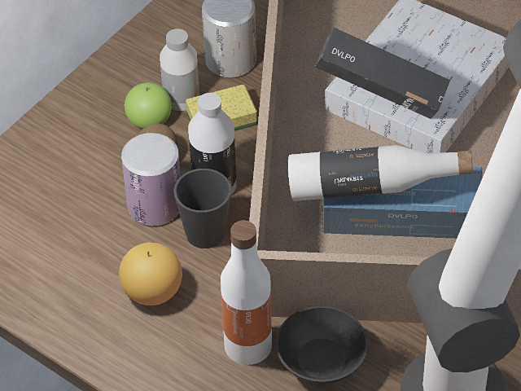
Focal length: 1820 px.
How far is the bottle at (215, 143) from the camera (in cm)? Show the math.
Actual size ≈ 5.8 cm
Opposite edges: (190, 145), (234, 143)
Size in pixels = sqrt((234 - 190)^2 + (145 - 143)^2) = 44 px
Distance = focal length * actual size / size in pixels = 1820 * 5.8 / 44 = 239.9 cm
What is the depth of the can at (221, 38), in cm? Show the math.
Actual size ≈ 7.2 cm
Opposite edges: (203, 39), (255, 37)
Size in pixels = sqrt((255 - 203)^2 + (39 - 37)^2) = 52 px
Distance = focal length * actual size / size in pixels = 1820 * 7.2 / 52 = 252.0 cm
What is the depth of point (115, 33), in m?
2.649
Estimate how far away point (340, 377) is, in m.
2.212
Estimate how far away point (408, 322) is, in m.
2.308
